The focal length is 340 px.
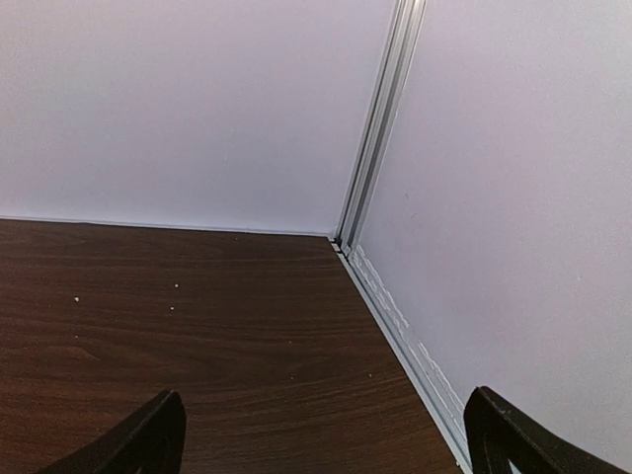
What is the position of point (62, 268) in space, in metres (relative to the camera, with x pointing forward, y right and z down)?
(0.311, -0.302, 0.039)

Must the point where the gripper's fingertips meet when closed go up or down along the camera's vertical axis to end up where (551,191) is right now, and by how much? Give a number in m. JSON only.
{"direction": "up", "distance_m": 0.090}

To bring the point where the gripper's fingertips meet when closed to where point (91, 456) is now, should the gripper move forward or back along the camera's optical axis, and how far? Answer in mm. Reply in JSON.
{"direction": "back", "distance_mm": 41}

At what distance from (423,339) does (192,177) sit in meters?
0.378

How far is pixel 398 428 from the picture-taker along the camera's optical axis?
24.8cm

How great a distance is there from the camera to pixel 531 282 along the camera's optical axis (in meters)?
0.244

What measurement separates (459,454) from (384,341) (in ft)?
0.487

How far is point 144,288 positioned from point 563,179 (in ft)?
1.357

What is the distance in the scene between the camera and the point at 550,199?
23.0 cm

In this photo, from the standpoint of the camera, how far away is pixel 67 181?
0.388m

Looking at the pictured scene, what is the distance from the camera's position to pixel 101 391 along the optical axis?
207mm

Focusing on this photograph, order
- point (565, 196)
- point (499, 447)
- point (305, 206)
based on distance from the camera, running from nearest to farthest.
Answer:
1. point (499, 447)
2. point (565, 196)
3. point (305, 206)

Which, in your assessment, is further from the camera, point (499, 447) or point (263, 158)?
point (263, 158)

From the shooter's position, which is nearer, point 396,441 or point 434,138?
point 396,441

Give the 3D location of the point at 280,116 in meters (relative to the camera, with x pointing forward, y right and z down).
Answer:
(0.449, -0.056, -0.167)

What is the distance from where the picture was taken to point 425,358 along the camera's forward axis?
0.361 metres

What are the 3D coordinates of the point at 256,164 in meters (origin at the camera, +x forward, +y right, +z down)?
(0.472, -0.093, -0.102)

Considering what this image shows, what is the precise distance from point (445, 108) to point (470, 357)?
0.926 feet

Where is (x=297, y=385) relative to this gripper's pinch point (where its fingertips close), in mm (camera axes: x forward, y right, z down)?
(178, -22, 76)

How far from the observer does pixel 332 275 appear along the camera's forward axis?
43.8cm

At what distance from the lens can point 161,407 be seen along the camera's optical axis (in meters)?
0.079

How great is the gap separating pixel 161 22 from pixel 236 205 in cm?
28.9

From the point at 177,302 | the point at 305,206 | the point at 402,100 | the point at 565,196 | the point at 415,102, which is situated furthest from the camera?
the point at 305,206

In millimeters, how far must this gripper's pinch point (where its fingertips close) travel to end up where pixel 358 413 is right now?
193

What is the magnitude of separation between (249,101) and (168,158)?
0.138m

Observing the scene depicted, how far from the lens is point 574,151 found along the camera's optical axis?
20.7 centimetres

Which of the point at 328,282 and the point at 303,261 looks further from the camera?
the point at 303,261
